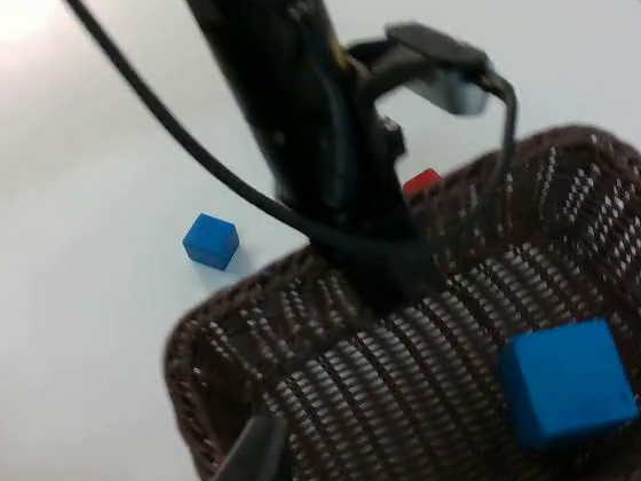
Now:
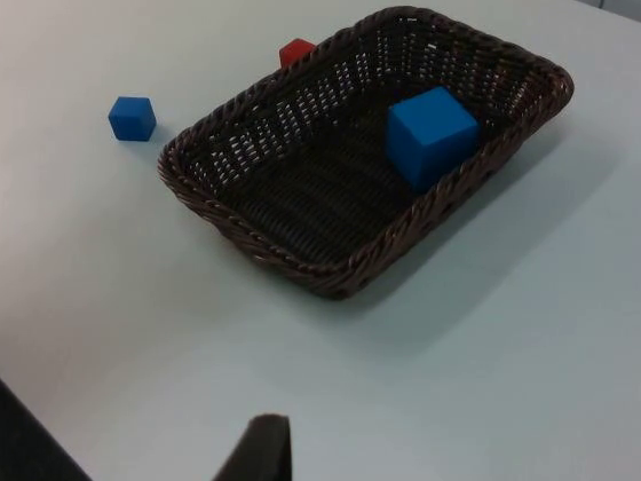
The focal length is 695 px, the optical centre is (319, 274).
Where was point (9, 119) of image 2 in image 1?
[78, 197]
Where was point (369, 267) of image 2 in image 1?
out of view
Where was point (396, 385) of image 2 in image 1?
out of view
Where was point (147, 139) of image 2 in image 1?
[223, 267]
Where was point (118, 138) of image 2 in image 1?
[193, 259]
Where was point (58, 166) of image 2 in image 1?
[120, 286]
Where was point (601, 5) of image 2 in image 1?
out of view
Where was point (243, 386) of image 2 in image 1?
out of view
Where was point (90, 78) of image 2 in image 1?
[177, 151]
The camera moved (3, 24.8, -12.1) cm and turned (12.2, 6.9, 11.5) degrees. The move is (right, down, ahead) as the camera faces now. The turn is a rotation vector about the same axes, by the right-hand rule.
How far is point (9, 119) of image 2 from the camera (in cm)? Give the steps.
Same point in image 1: (78, 197)
Lens distortion: small
Without the rotation = (78, 197) rotated by (-12.2, -6.9, -11.5) degrees = (-18, 406)
Parallax in y = 406 - 119 = 287 px
Pixels from centre = 406 - 274 = 132 px
Depth = (focal length × move down - pixels from centre × move ahead) / parallax = (695 × 24.8 - 132 × (-12.1)) / 287 = (17236 - (-1597.2)) / 287 = 18833.2 / 287 = 65.6 cm
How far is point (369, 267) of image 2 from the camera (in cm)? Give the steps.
Same point in image 1: out of view, so can't triangulate
Depth by eye ≈ 44.8 cm
